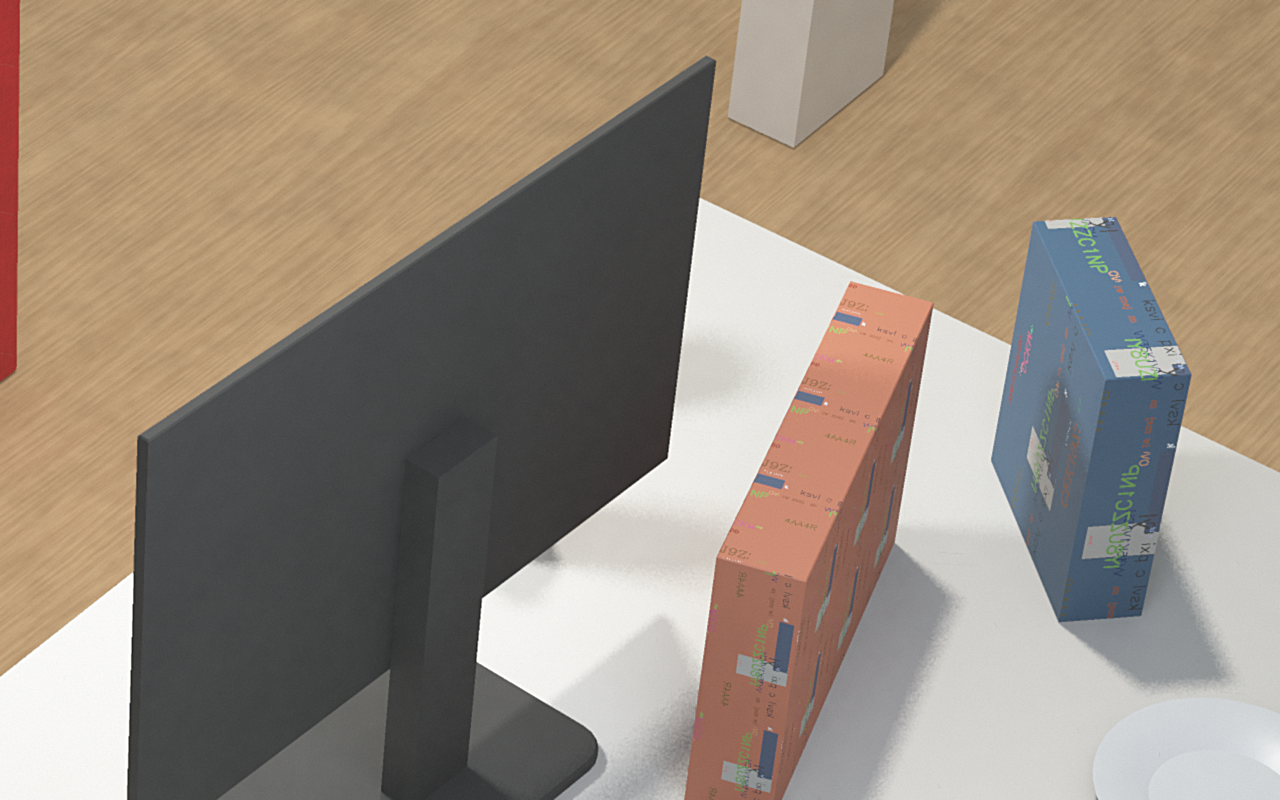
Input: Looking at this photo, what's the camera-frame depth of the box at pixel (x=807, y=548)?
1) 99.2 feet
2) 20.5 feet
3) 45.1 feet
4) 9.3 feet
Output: 4) 9.3 feet
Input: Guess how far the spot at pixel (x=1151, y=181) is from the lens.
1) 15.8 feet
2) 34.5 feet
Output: 1) 15.8 feet
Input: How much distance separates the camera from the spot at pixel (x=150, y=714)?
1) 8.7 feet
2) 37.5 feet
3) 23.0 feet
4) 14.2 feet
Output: 1) 8.7 feet
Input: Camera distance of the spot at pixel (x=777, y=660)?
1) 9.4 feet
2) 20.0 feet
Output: 1) 9.4 feet
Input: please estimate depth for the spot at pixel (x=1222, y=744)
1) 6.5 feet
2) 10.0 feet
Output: 2) 10.0 feet
